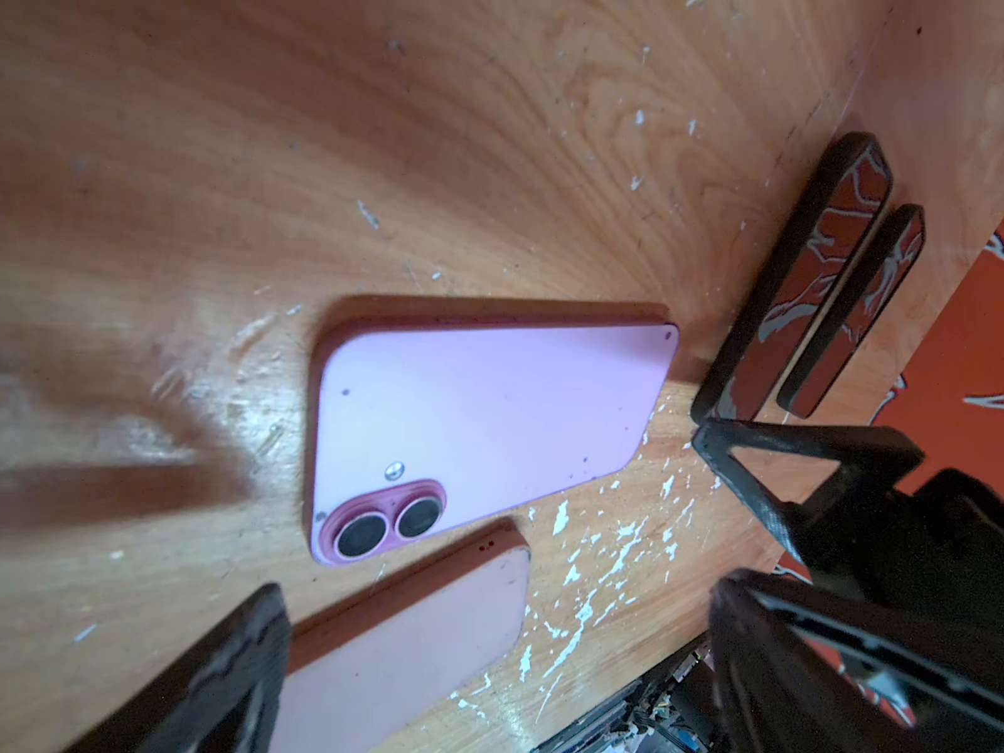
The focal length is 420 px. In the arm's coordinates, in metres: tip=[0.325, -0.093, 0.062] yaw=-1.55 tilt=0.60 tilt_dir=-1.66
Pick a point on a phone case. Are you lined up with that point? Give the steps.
Phone case: at (379, 660)
Going straight down, the gripper lands at: (405, 482)
Offset right in the picture ≈ -0.018 m
Offset up in the picture ≈ -0.072 m
Picture right, in the arm's axes = (cos(yaw), sin(yaw)) = (cos(-1.55), sin(-1.55)) = (0.021, -1.000)
Picture up, in the arm's axes = (-sin(yaw), cos(yaw)) = (1.000, 0.021)
Move = offset right × picture right + offset up × picture up = -0.018 × (0.021, -1.000) + (-0.072) × (1.000, 0.021) = (-0.072, 0.016) m
New position = tip + move = (0.325, -0.093) + (-0.072, 0.016) = (0.253, -0.077) m
Distance to move = √((-0.072)² + 0.016²) = 0.074 m
Lined up (within 0.02 m)? 0.074 ≥ 0.02, so no
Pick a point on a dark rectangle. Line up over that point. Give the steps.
Dark rectangle: at (890, 257)
Going straight down, the gripper lands at: (405, 482)
Offset right in the picture ≈ 0.344 m
Offset up in the picture ≈ 0.009 m
Picture right, in the arm's axes = (cos(yaw), sin(yaw)) = (cos(-1.55), sin(-1.55)) = (0.021, -1.000)
Picture up, in the arm's axes = (-sin(yaw), cos(yaw)) = (1.000, 0.021)
Move = offset right × picture right + offset up × picture up = 0.344 × (0.021, -1.000) + 0.009 × (1.000, 0.021) = (0.016, -0.344) m
New position = tip + move = (0.325, -0.093) + (0.016, -0.344) = (0.341, -0.437) m
Distance to move = √(0.016² + (-0.344)²) = 0.344 m
Lined up already (within 0.02 m)? 0.344 ≥ 0.02, so no
